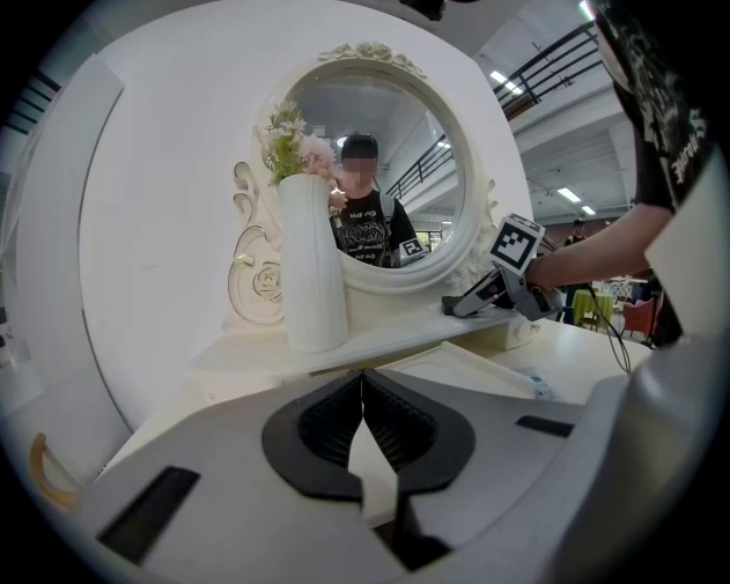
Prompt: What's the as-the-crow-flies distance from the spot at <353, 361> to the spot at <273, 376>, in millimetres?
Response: ~99 millimetres.

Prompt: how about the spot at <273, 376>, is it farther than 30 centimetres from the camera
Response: No.

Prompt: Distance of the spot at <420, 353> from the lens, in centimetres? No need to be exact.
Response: ~22 centimetres.

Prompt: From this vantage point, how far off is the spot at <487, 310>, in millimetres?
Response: ~310 millimetres.

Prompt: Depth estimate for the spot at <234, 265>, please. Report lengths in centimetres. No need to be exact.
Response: ~26 centimetres.

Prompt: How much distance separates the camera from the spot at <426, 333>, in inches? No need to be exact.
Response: ~10 inches.

